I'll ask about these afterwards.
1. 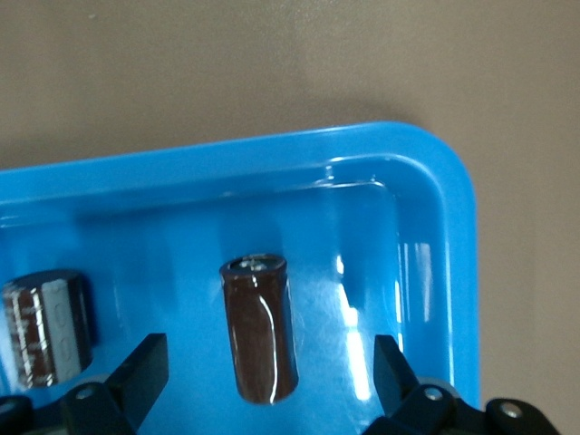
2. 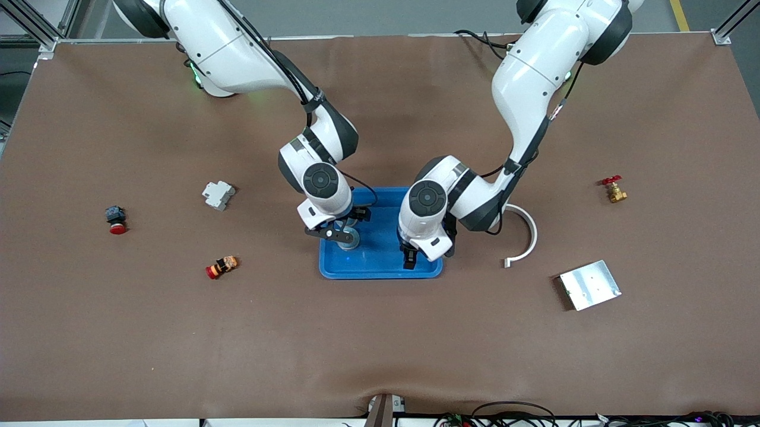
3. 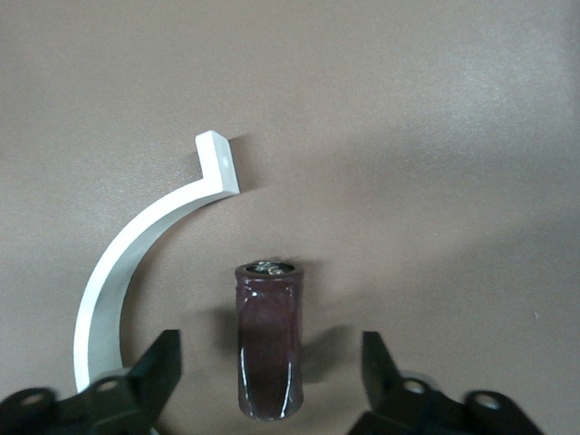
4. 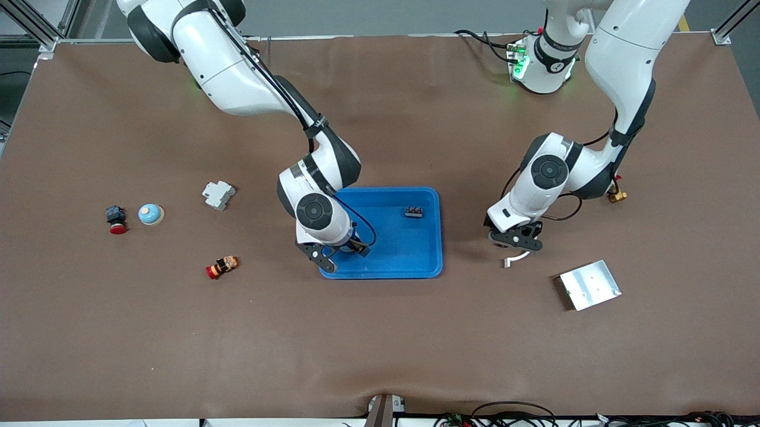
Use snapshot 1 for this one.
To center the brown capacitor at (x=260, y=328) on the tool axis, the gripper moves 0.3 cm left and 1.9 cm up.
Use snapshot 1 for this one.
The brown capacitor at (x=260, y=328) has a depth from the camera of 14.8 cm.
